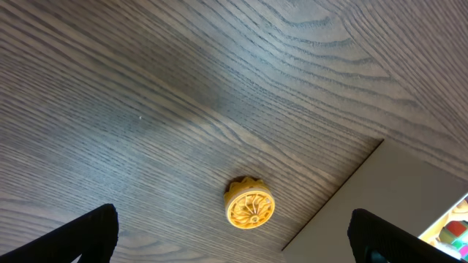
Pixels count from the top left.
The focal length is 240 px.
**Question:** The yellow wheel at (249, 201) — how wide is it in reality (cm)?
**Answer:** 4.8

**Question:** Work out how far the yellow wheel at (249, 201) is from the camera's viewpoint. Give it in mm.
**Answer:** 237

